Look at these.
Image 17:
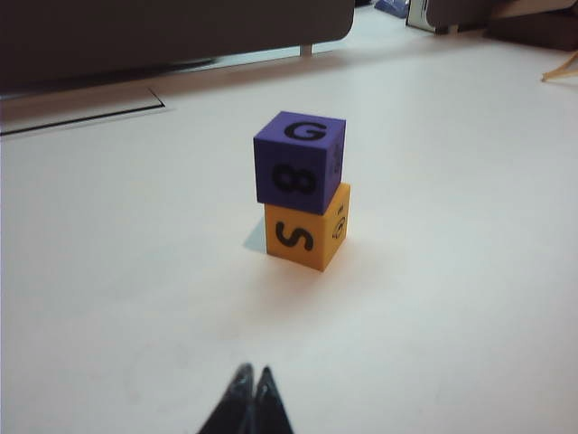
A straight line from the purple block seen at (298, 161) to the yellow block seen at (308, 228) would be 2.1 inches long.
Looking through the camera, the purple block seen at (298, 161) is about 10.6 inches away.
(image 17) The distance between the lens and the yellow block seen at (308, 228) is 11.7 inches.
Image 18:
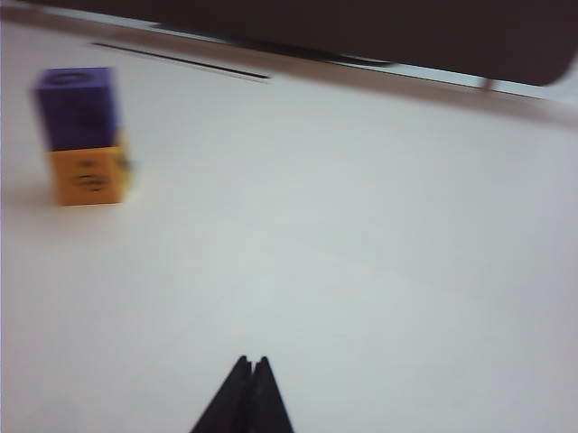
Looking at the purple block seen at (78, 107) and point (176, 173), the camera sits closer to the purple block seen at (78, 107).
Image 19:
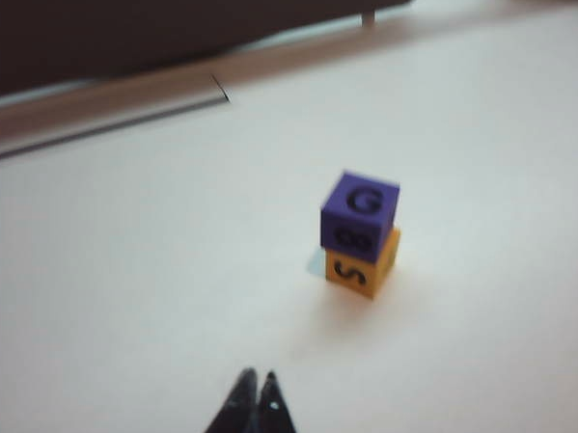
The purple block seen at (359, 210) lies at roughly 13.4 inches from the camera.
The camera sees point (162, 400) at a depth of 13.6 inches.
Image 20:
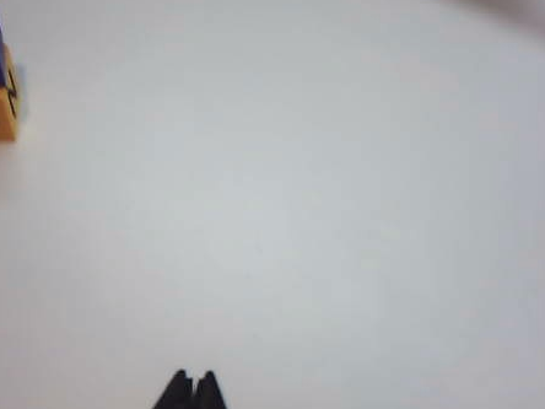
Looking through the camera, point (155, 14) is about 20.2 inches away.
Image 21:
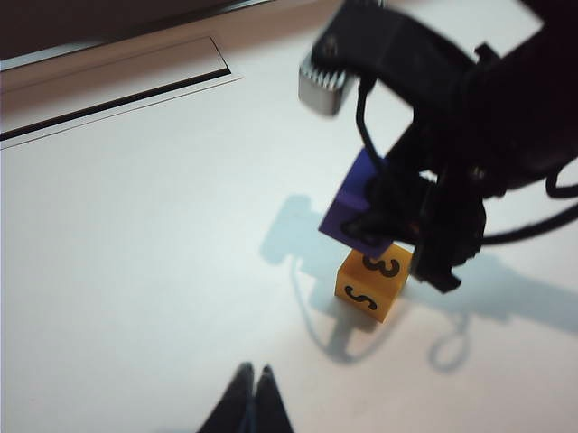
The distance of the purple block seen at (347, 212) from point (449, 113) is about 4.0 inches.
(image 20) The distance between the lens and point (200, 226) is 16.3 inches.
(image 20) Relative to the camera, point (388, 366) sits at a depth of 15.4 inches.
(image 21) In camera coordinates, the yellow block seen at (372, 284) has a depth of 13.3 inches.
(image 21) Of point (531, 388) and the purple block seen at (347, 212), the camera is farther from point (531, 388).
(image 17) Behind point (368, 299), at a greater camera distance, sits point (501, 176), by 5.6 inches.
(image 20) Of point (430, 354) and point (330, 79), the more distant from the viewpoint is point (330, 79).
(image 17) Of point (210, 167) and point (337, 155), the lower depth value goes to point (337, 155).
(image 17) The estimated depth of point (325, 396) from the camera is 9.2 inches.
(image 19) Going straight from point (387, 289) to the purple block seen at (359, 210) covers 4.1 inches.
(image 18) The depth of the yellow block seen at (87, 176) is 13.5 inches.
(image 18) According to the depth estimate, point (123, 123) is 19.3 inches from the camera.
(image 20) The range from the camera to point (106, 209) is 15.9 inches.
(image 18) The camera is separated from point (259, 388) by 3.3 inches.
